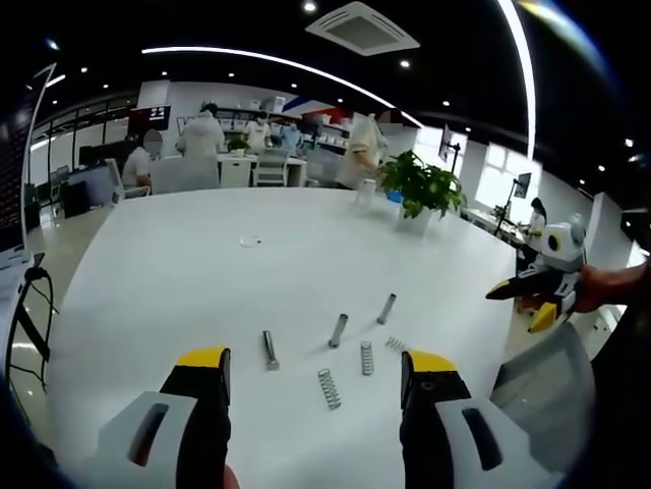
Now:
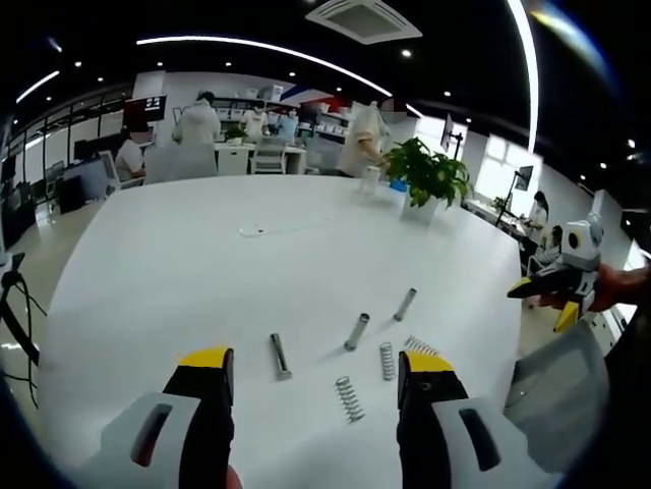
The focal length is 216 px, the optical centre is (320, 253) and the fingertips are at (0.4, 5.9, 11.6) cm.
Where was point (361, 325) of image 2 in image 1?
[342, 325]
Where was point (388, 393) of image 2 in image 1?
[367, 387]
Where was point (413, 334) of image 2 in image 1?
[393, 336]
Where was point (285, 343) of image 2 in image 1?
[275, 340]
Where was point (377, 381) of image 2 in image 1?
[357, 375]
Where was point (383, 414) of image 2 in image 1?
[361, 405]
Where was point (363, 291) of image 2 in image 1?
[350, 296]
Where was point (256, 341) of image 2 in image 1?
[249, 336]
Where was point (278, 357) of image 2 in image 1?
[267, 350]
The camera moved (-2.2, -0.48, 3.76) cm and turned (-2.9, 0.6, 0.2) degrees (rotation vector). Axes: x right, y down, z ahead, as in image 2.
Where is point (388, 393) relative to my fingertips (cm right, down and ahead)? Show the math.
Match in image 1: (367, 387)
Lens distortion: too large to triangulate
Depth by eye: about 20.3 cm
Right of the camera: about 7.8 cm
Down from the camera: about 16.2 cm
From the fingertips = (right, down, depth) - fingertips = (7.8, 16.2, 20.3) - (0.4, 5.9, 11.6) = (7.4, 10.3, 8.7) cm
Between the fingers? no
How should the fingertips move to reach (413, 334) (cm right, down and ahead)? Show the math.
Match in image 1: (393, 336)
Lens distortion: too large to triangulate
Depth by eye: about 29.1 cm
Right of the camera: about 14.1 cm
Down from the camera: about 12.3 cm
From the fingertips = (right, down, depth) - fingertips = (14.1, 12.3, 29.1) - (0.4, 5.9, 11.6) = (13.7, 6.4, 17.5) cm
Between the fingers? no
